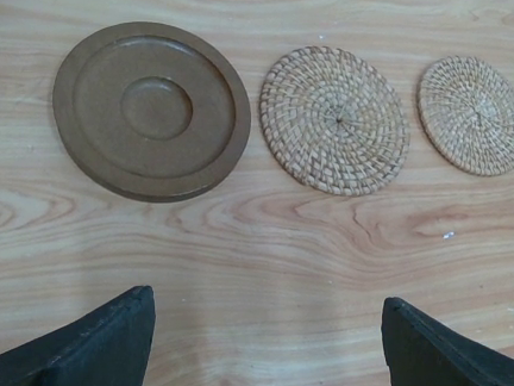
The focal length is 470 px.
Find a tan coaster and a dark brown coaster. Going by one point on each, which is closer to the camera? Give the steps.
Tan coaster: pixel (334, 125), depth ≈ 30.2 cm
Dark brown coaster: pixel (151, 110), depth ≈ 26.6 cm
Depths: 26.6 < 30.2
Closer: dark brown coaster
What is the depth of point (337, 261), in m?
0.284
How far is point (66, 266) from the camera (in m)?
0.237
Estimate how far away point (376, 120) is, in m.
0.314
